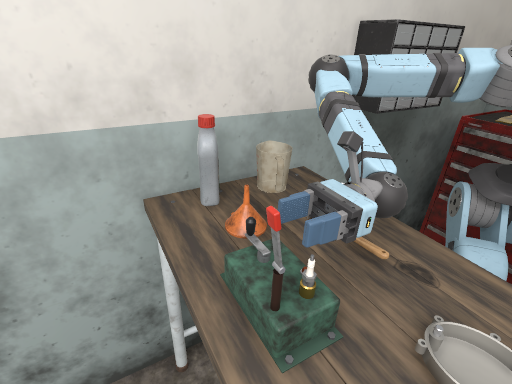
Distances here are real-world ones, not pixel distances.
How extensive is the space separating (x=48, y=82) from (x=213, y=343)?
692mm

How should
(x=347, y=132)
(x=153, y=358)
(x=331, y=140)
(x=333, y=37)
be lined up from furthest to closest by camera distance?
(x=153, y=358) → (x=333, y=37) → (x=331, y=140) → (x=347, y=132)

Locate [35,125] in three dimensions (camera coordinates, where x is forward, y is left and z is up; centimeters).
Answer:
(70.8, 53.8, 16.2)

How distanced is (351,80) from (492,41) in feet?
4.511

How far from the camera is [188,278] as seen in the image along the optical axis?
62.1 centimetres

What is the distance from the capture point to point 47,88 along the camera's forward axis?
2.262ft

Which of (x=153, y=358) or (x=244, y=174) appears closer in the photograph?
(x=244, y=174)

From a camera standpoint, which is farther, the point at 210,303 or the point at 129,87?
the point at 129,87

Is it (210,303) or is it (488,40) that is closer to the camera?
(210,303)

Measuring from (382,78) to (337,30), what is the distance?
442 mm

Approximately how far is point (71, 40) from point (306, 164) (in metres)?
0.878

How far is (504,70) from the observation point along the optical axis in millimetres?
642

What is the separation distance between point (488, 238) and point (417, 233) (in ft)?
1.262

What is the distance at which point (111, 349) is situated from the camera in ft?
3.683

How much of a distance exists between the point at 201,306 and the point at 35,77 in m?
0.641

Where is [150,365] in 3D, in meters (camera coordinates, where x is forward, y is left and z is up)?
(1.268, 0.461, -0.759)

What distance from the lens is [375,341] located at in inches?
19.89

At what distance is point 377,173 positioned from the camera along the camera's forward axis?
0.474 metres

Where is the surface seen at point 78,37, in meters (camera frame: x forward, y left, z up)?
(0.678, 0.415, 0.361)

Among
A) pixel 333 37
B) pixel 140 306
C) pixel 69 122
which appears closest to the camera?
pixel 69 122

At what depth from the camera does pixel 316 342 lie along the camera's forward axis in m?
0.495

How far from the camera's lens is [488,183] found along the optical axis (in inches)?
36.30

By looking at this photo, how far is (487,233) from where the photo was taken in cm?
99.0
